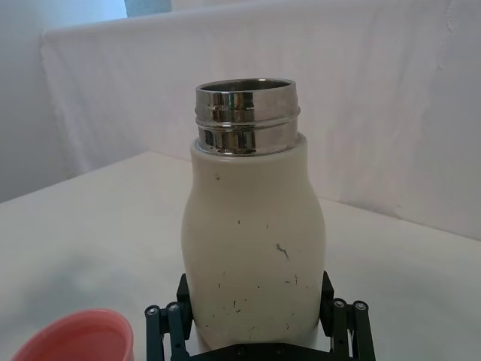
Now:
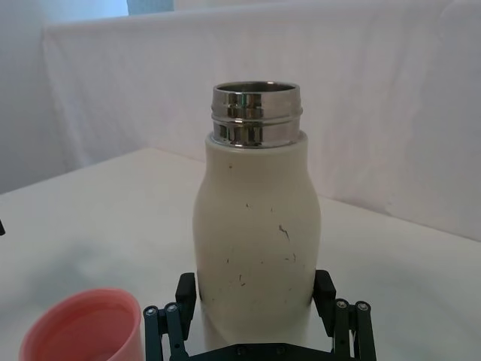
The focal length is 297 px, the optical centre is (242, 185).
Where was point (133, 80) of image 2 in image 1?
[131, 83]
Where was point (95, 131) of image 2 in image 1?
[96, 136]
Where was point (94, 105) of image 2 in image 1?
[93, 110]
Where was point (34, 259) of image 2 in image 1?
[29, 272]
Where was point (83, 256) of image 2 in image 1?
[79, 268]
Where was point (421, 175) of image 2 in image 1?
[431, 177]
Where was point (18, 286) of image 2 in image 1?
[12, 302]
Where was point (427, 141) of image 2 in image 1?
[437, 141]
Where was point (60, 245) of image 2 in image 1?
[57, 256]
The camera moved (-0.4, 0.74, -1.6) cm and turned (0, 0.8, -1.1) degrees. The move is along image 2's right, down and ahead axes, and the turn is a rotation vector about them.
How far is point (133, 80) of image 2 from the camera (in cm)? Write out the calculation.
Same point in image 1: (131, 83)
Lens distortion: small
With the camera's turn undone = (131, 83) rotated by (0, -0.8, 1.1) degrees = (128, 80)
Shift in x = 128 − 133 = -5 px, too small to triangulate
Depth by eye ≈ 68.0 cm
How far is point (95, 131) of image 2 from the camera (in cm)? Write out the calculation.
Same point in image 1: (96, 136)
Lens distortion: small
With the camera's turn undone = (96, 136) rotated by (0, -0.8, 1.1) degrees = (92, 133)
Shift in x = 92 − 95 = -3 px, too small to triangulate
Depth by eye ≈ 87.6 cm
